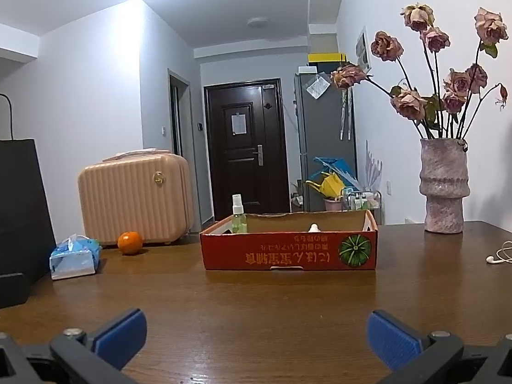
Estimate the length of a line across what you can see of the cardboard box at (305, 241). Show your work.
True span: about 32.0 cm
Edge pixels: (201, 244), (377, 240)
Span in the image = sqrt((377 - 201)^2 + (244 - 240)^2) = 176 px
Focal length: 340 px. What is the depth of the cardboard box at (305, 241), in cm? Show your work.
Distance from the camera = focal length * true span / span in the image = 340 * 32.0 / 176 = 61.8 cm
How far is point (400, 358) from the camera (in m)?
0.10
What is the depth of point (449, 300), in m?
0.42
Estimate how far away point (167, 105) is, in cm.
355.7
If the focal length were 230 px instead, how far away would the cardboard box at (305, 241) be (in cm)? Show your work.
Distance from the camera = focal length * true span / span in the image = 230 * 32.0 / 176 = 41.8 cm
